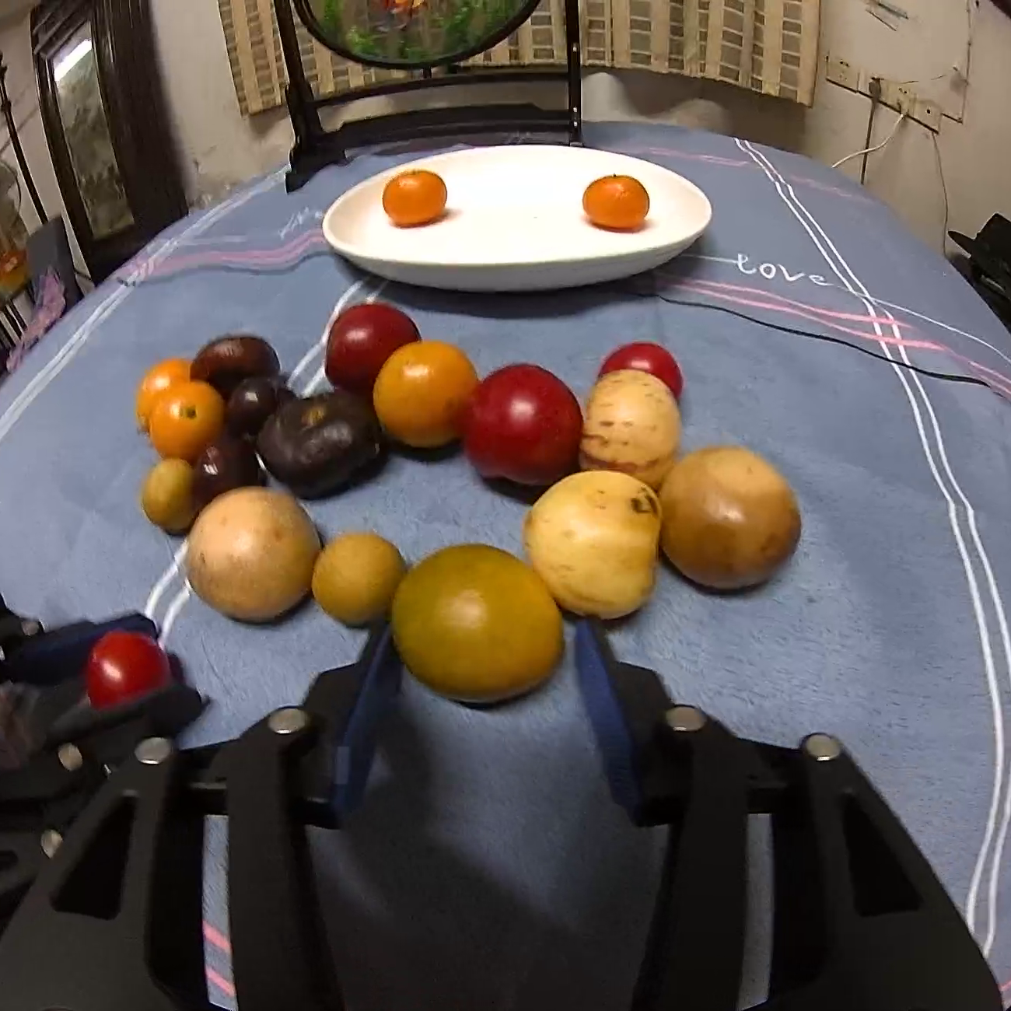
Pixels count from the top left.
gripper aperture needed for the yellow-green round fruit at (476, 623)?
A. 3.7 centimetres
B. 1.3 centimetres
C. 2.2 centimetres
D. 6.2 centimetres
A
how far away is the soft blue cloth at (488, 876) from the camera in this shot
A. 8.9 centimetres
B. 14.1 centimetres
A
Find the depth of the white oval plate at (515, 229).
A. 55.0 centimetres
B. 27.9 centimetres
B
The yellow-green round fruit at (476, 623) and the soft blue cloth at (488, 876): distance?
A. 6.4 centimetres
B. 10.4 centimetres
A
